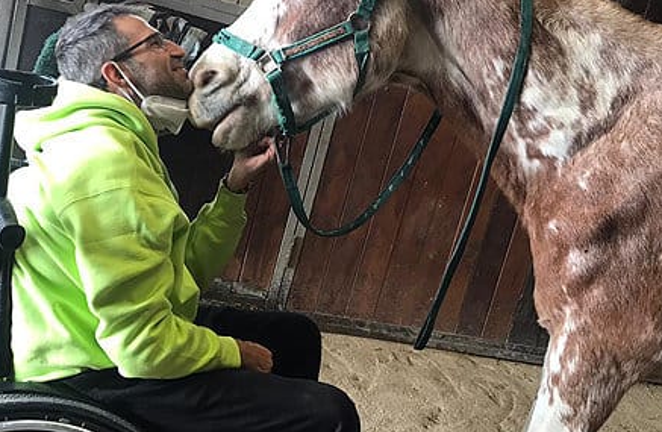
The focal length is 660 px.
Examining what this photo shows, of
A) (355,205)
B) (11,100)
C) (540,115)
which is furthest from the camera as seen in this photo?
(355,205)

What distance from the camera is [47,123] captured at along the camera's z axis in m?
1.20

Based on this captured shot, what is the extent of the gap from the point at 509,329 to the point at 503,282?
25cm

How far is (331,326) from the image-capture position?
3.03m

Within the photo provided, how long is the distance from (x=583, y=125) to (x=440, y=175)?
1580 millimetres

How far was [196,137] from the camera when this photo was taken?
2689 mm

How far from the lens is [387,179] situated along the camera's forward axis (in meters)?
2.91

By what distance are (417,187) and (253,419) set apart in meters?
1.89

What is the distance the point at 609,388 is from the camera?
54.0 inches

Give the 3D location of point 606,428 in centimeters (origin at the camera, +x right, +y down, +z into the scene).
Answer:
(116, 89, 274)

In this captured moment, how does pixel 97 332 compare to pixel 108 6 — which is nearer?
pixel 97 332

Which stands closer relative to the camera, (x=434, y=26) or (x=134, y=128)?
(x=134, y=128)

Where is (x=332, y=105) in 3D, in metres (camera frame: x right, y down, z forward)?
(0.00, -0.26, 1.52)

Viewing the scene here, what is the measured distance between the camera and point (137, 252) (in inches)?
43.6

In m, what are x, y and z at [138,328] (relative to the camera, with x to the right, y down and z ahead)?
(-0.31, 0.18, 1.12)

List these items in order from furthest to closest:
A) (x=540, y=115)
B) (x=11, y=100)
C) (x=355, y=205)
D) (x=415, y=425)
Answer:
(x=355, y=205) → (x=415, y=425) → (x=540, y=115) → (x=11, y=100)

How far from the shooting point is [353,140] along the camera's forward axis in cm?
285

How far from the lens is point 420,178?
9.72 ft

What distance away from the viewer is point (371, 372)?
9.12 feet

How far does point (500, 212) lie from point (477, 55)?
175 centimetres

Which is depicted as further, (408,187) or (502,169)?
(408,187)

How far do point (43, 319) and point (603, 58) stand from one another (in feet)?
4.01

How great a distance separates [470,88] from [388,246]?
1.58 m
